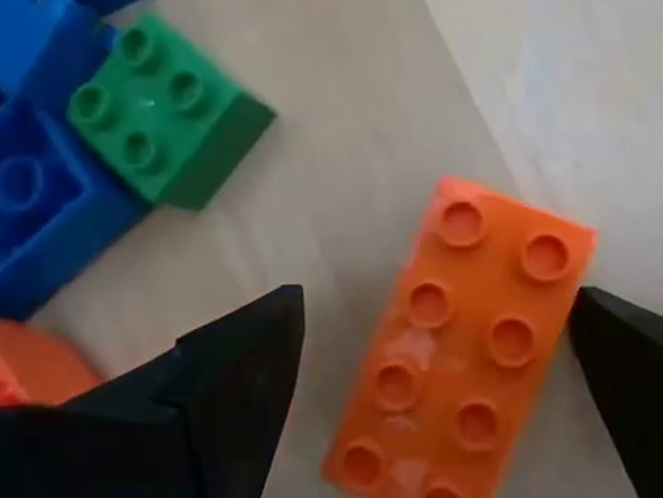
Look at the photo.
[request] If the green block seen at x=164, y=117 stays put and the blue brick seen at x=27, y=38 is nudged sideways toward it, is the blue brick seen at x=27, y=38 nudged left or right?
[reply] right
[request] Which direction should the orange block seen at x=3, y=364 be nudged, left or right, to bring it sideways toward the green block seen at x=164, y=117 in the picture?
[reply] right
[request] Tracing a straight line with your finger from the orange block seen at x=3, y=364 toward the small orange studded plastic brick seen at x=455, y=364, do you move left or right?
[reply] right
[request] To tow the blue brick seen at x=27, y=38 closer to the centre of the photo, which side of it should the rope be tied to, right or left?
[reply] right
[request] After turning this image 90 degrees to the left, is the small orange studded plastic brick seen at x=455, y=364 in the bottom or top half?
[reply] top
